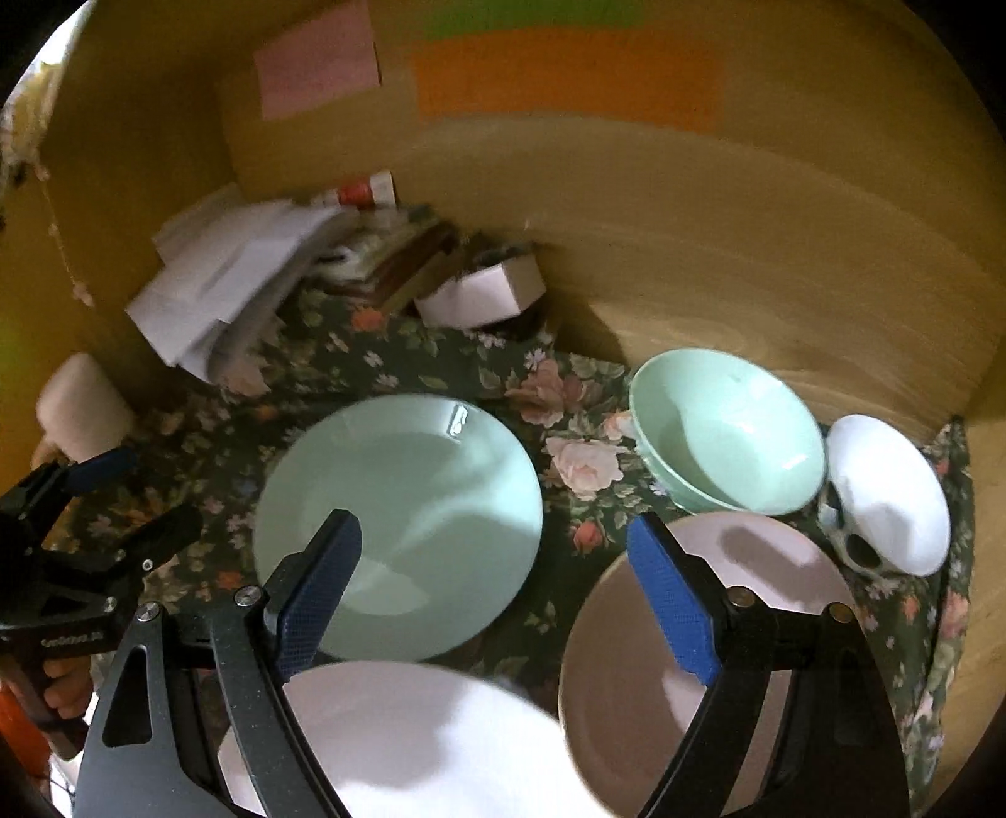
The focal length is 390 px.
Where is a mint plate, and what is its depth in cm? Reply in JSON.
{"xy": [403, 523], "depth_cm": 22.9}
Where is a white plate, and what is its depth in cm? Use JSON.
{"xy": [403, 743], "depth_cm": 13.5}
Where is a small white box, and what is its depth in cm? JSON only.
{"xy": [485, 296], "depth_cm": 23.7}
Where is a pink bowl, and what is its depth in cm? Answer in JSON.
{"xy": [635, 690], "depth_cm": 14.3}
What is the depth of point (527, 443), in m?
0.264
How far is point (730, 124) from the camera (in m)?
0.148
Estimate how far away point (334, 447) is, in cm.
26.5
